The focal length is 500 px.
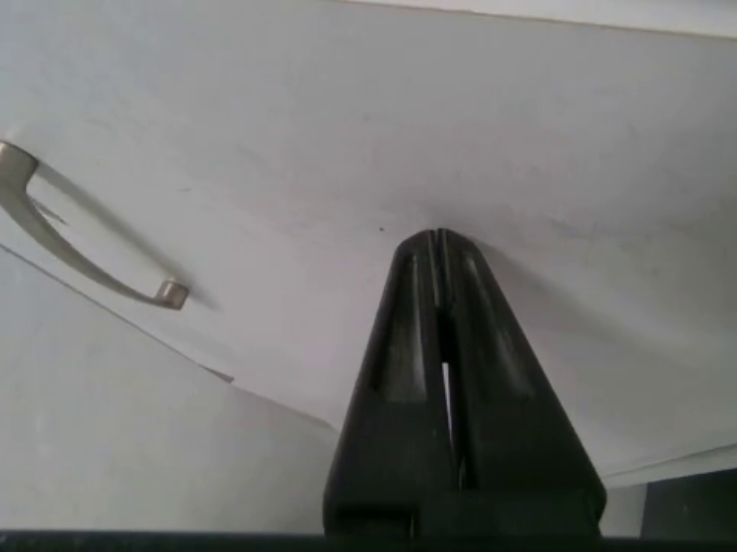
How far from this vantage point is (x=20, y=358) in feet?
3.809

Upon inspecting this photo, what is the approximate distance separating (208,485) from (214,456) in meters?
0.052

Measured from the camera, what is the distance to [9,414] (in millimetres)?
1091

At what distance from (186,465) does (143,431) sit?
0.404 ft

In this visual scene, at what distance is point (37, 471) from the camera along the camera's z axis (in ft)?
3.343

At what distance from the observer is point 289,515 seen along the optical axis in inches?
34.78

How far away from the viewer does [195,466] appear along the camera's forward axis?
0.958 meters

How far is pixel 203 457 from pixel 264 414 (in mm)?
141

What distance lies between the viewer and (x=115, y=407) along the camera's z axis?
3.450 ft

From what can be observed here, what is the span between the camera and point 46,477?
1008 millimetres

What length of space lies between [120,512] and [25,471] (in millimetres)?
240

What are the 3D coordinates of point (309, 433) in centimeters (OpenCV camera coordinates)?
(-10.9, 29.2, 93.6)

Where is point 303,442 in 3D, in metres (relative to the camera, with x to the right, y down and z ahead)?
(-0.119, 0.306, 0.926)

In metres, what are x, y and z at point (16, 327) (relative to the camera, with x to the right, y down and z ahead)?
(-0.815, 0.120, 1.205)

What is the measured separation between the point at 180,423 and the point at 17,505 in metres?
0.338

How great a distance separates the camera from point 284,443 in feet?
3.063

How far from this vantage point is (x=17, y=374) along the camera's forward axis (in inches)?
44.80
